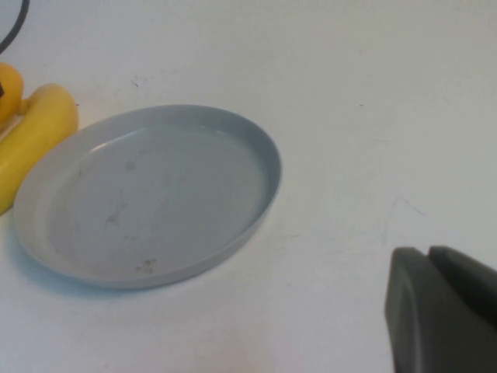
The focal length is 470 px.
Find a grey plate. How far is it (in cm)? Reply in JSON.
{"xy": [156, 192], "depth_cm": 34.4}
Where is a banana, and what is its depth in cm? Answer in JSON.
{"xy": [49, 112], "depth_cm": 39.1}
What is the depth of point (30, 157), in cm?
36.5
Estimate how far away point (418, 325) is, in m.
0.08
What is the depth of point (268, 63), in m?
0.48
